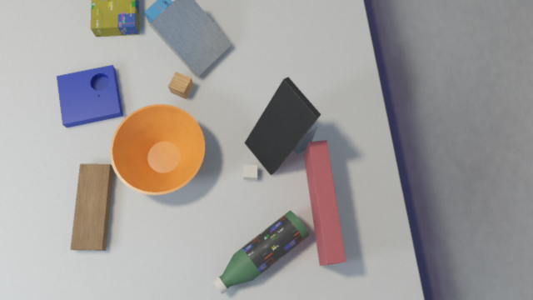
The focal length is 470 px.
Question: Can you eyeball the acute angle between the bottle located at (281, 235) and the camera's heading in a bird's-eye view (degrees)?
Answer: 48

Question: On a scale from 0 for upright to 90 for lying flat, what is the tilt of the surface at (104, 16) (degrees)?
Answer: 90

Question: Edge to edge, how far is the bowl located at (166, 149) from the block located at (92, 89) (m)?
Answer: 0.057

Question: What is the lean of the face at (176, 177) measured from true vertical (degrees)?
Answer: 39

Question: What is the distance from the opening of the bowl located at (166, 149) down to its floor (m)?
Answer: 0.065

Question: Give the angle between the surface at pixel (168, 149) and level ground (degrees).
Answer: 0

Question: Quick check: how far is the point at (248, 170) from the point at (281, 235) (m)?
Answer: 0.147

